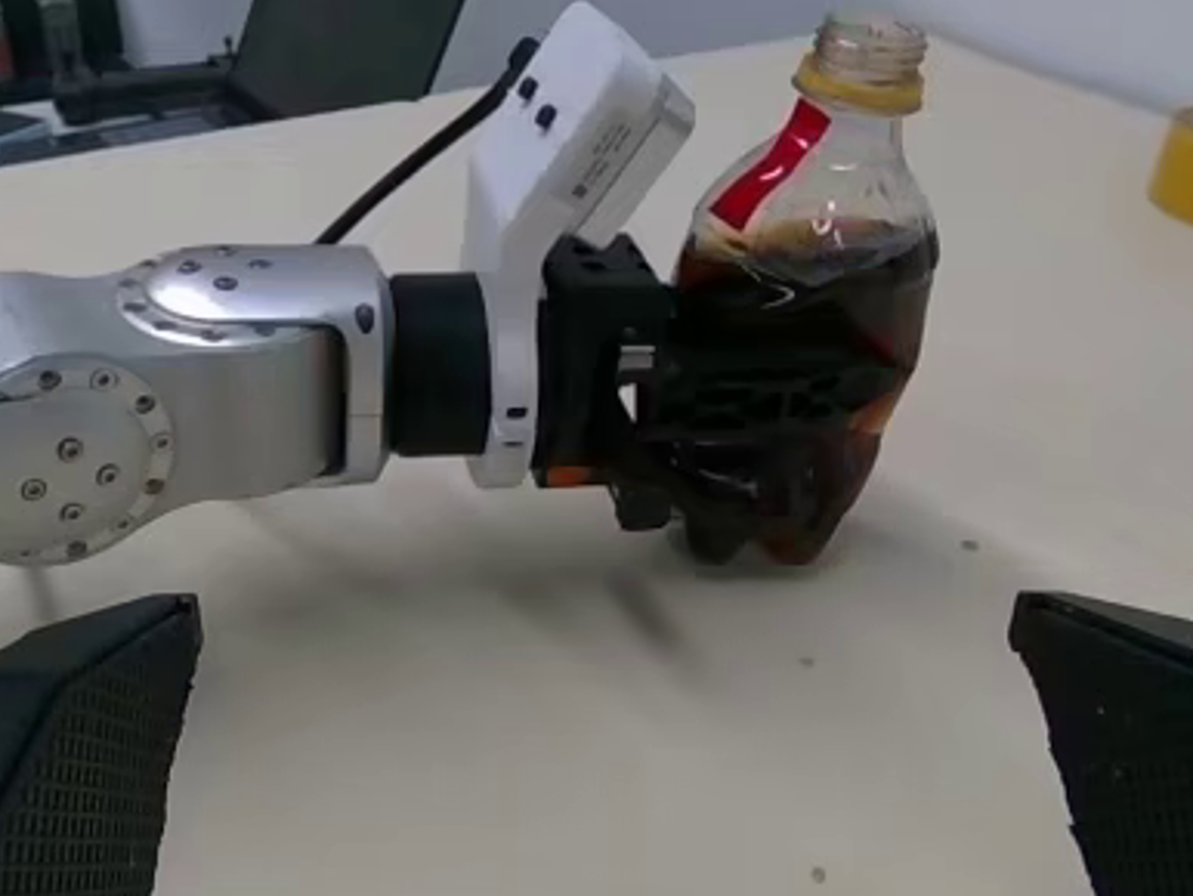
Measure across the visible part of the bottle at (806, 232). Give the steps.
True span: about 14.0 cm
Edge pixels: (796, 564), (813, 48)
Span in the image = sqrt((813 - 796)^2 + (564 - 48)^2) = 516 px
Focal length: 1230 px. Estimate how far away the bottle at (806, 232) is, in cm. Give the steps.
Distance from the camera = focal length * true span / span in the image = 1230 * 14.0 / 516 = 33.4 cm
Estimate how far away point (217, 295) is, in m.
0.278
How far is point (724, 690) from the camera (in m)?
0.317
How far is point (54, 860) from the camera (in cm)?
7.2
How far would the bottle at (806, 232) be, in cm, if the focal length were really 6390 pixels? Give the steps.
Distance from the camera = focal length * true span / span in the image = 6390 * 14.0 / 516 = 173.4 cm
